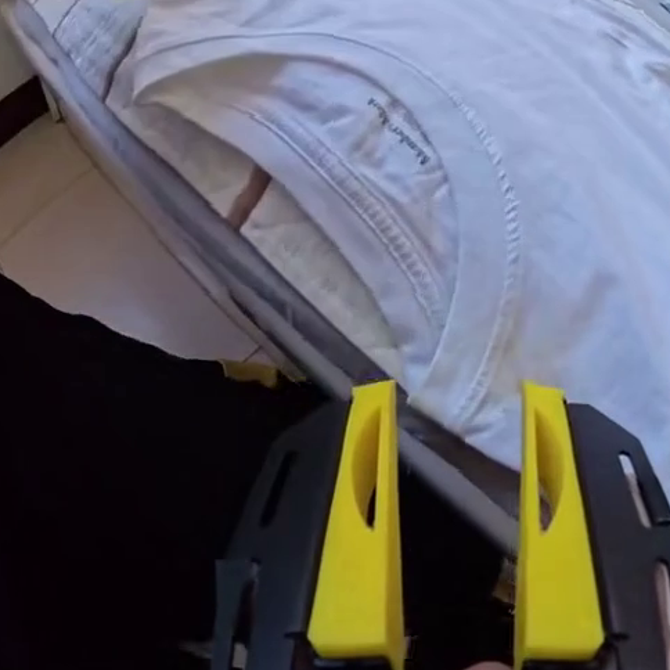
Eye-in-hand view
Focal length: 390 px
Give me the range from the camera to the spot at (x=571, y=292). The spot at (x=571, y=292) sits about 151 mm away.
How far does the camera sit from the spot at (x=238, y=234)? It's roughly 218 mm from the lens.
So how far away from us is the spot at (x=183, y=154) in this picture? Close to 227 mm.
Measure the straight-line distance from the spot at (x=571, y=292) to the spot at (x=602, y=291). About 16 mm apart.
the camera and the spot at (x=602, y=291) more than 300 mm apart? Yes or no? no
Need depth of the spot at (x=487, y=183) from the camera. Approximately 166 mm.
The spot at (x=532, y=100) vs the spot at (x=280, y=590): is the first one farther from the camera? Yes or no? yes
Estimate how far the spot at (x=532, y=100) lies from the spot at (x=487, y=183) in the physical scene. Around 80 mm.
